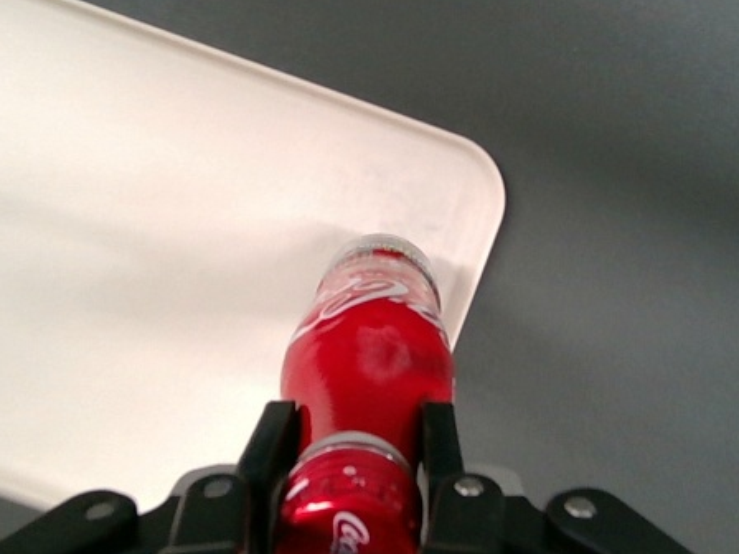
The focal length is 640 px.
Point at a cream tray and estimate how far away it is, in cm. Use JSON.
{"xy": [104, 220], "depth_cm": 33.6}
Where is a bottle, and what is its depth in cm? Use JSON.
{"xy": [362, 368], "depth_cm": 15.8}
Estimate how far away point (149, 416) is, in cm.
34.3
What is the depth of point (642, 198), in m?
0.341
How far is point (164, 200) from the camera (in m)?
0.336
